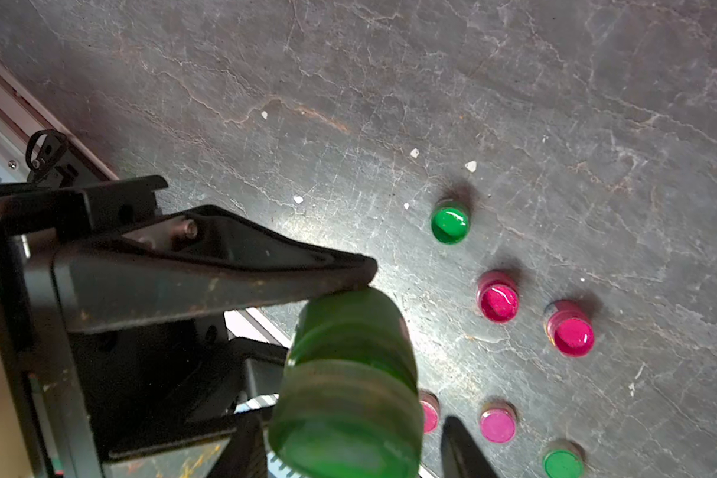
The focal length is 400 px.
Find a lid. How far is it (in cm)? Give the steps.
Position in the image: (347, 423)
Opposite edges: (274, 409), (421, 441)
Apparent size = √((421 − 274)² + (441 − 409)²) = 150 px
True size ≈ 3.2 cm
Distance = focal length × true size / apparent size = 400 × 3.2 / 150 = 8.5 cm
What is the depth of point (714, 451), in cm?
32.6
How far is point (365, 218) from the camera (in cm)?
36.4
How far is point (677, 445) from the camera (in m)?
0.332
